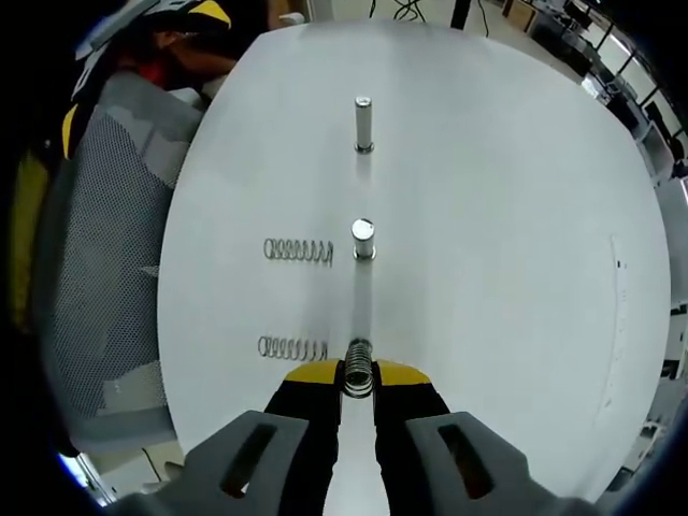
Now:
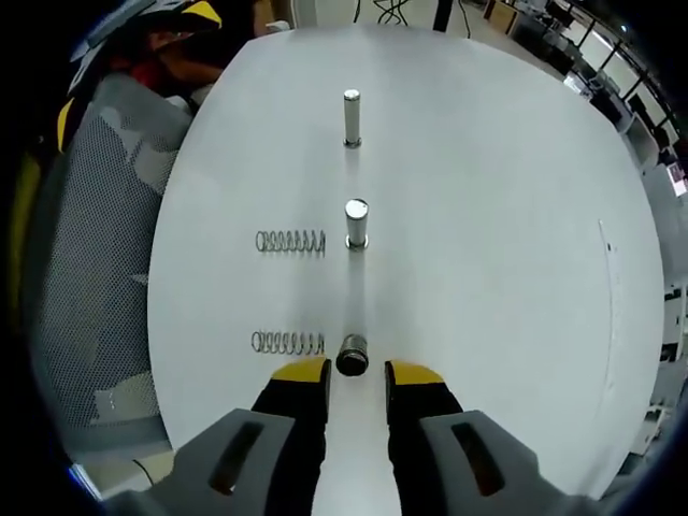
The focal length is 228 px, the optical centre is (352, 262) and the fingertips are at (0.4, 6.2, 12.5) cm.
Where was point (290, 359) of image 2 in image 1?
[295, 364]
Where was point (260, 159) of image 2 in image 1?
[270, 162]
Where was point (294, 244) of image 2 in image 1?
[301, 253]
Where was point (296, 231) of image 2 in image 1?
[304, 241]
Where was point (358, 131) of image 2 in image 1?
[370, 137]
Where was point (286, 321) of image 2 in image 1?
[293, 327]
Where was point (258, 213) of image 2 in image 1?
[267, 218]
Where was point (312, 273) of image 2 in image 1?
[319, 281]
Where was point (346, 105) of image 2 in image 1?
[358, 111]
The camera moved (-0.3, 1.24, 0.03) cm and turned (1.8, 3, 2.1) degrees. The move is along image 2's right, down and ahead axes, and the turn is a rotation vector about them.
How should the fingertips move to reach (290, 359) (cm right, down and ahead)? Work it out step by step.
Same point in image 1: (295, 364)
Lens distortion: small
Without the rotation = (295, 364) rotated by (-1.8, -3, -2.1) degrees = (285, 377)
Shift in y = 377 - 359 = 18 px
Pixels from centre = 377 - 262 = 115 px
Depth = (focal length * move down - pixels from centre * move ahead) / shift = (228 * 1.24 - 115 * 0.03) / 18 = (282.72 - 3.45) / 18 = 279.27 / 18 = 15.5 cm
Right of the camera ~ -4.7 cm
Down from the camera ~ 7.3 cm
Offset = (right, down, depth) - fingertips = (-4.7, 7.3, 15.5) - (0.4, 6.2, 12.5) = (-5.1, 1.1, 3.0) cm
Between the fingers? no
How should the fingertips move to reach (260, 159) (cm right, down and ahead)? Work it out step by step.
Same point in image 1: (270, 162)
Lens distortion: too large to triangulate
Depth ~ 18.7 cm
Right of the camera ~ -8.7 cm
Down from the camera ~ -9.7 cm
Offset = (right, down, depth) - fingertips = (-8.7, -9.7, 18.7) - (0.4, 6.2, 12.5) = (-9.1, -15.9, 6.2) cm
Between the fingers? no
